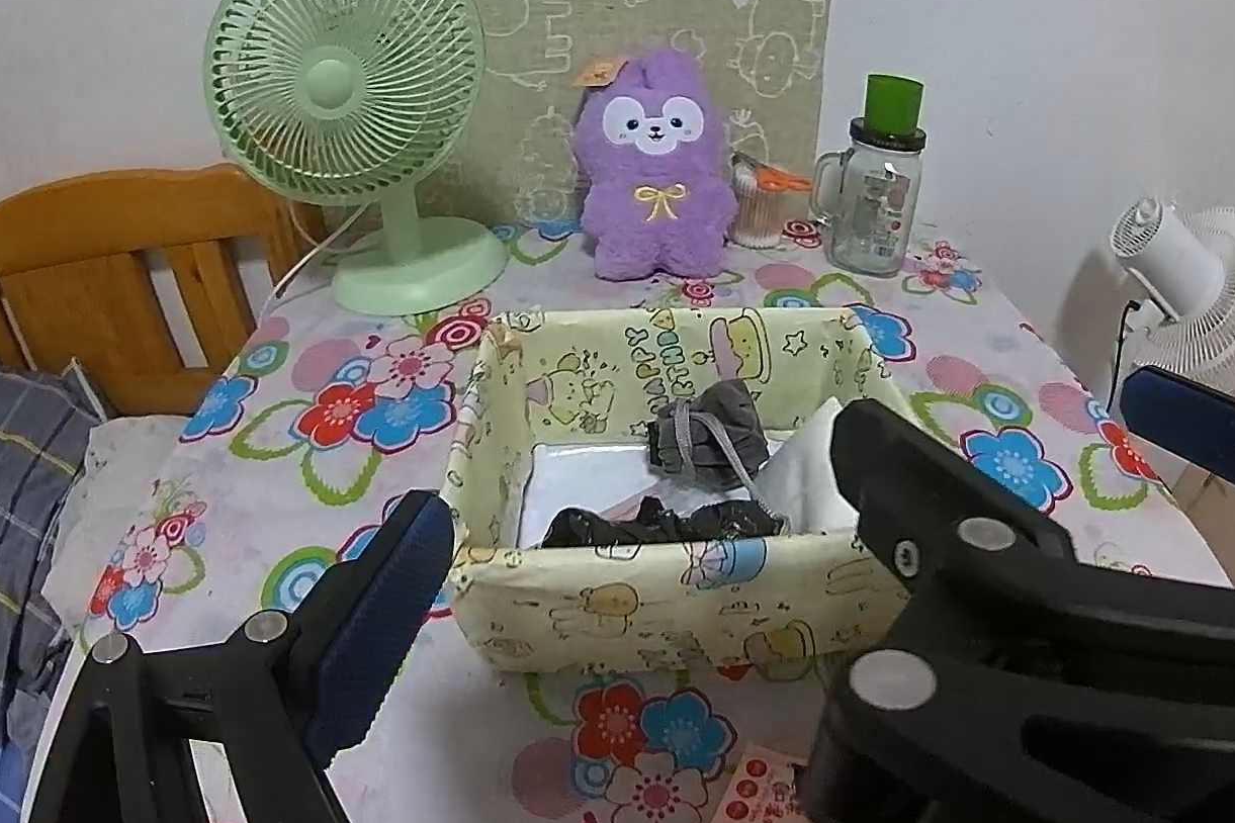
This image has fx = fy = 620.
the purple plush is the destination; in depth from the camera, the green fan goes farther
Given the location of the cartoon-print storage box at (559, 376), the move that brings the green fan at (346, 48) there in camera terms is 15.7 centimetres to the right, 21.1 centimetres down and 1.1 centimetres back.
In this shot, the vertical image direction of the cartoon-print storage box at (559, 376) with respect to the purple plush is down.
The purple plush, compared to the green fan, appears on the right side in the image.
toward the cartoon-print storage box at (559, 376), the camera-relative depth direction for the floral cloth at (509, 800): farther
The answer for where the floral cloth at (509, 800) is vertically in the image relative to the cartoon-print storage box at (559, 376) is down.
